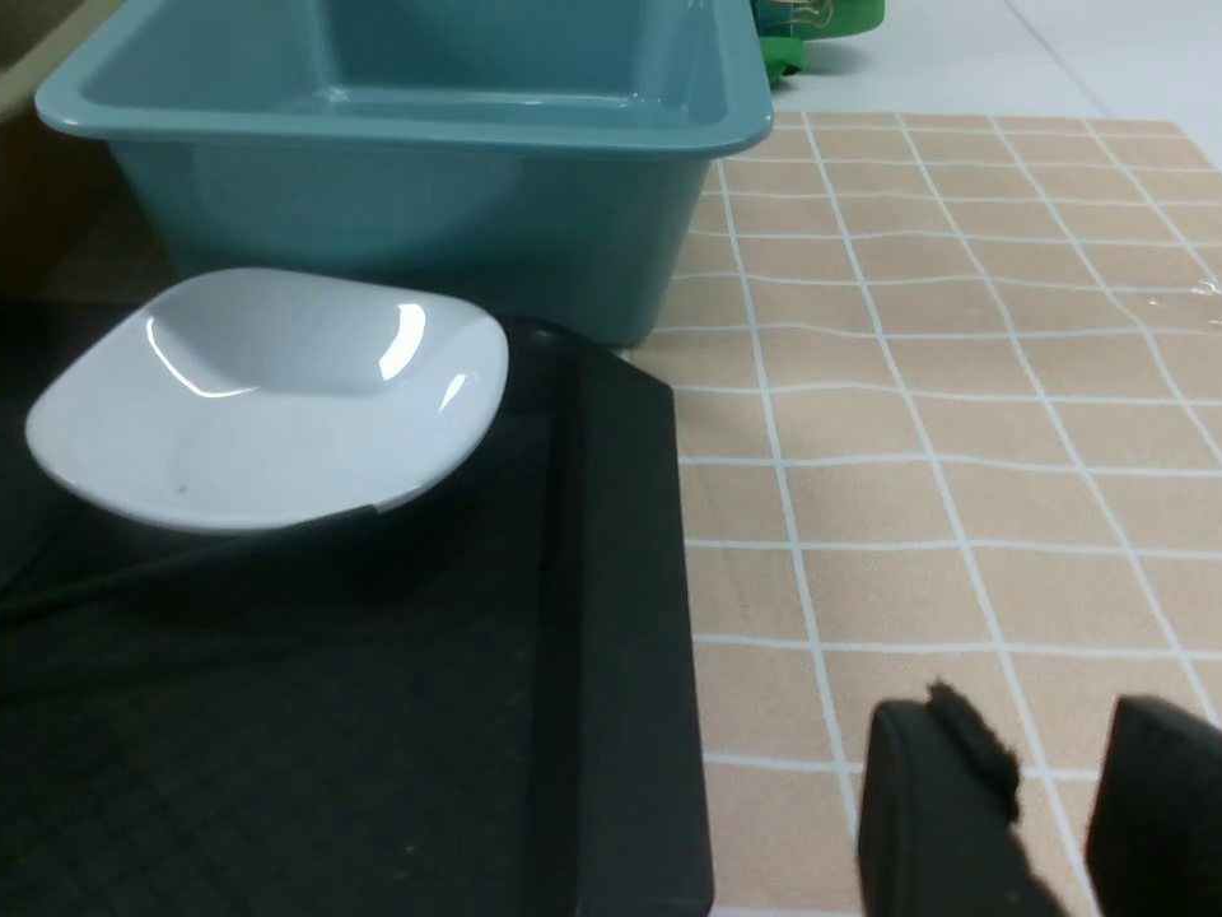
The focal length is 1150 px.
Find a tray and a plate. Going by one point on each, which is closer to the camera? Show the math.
Tray: at (335, 764), depth ≈ 27.5 cm
Plate: at (271, 395), depth ≈ 38.5 cm
Comparison: 27.5 < 38.5
Answer: tray
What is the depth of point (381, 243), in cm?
39.3
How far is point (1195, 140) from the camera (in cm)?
60.2
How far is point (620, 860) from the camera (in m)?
0.227
